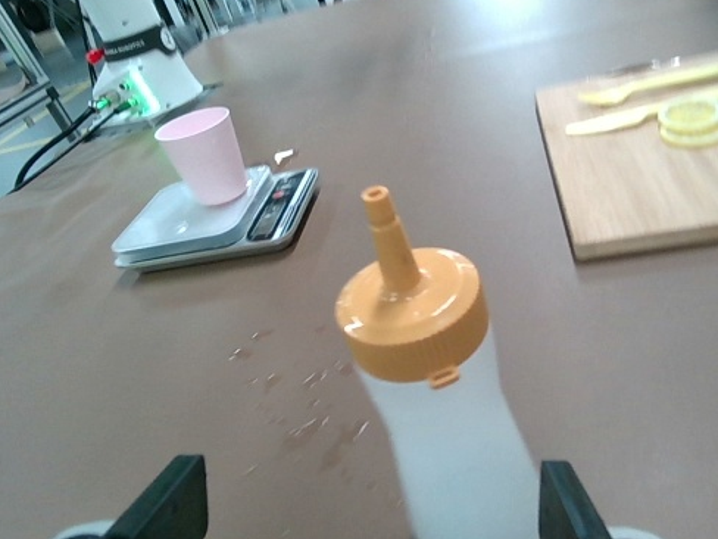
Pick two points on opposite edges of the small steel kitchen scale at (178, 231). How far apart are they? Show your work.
Real size: about 20.3 cm
Edges: (123, 231), (309, 202)
Size in pixels = sqrt((309 - 123)^2 + (231 - 202)^2) = 188 px
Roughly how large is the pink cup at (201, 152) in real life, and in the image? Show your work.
Real size: about 10.3 cm
Edges: (189, 114), (218, 204)
Size in pixels = sqrt((218 - 189)^2 + (204 - 114)^2) = 95 px
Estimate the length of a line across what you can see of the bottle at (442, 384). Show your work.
Real size: about 4.6 cm
Edges: (377, 406), (496, 367)
Size in pixels = sqrt((496 - 377)^2 + (406 - 367)^2) = 125 px
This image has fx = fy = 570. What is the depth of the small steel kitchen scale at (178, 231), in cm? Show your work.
Depth = focal length * real size / size in pixels = 570 * 20.3 / 188 = 61.5 cm
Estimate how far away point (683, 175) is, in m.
0.477
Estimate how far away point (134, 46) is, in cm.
101.2
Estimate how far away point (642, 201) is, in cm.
46.3
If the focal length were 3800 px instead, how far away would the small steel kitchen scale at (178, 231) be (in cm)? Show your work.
Depth = focal length * real size / size in pixels = 3800 * 20.3 / 188 = 410.3 cm
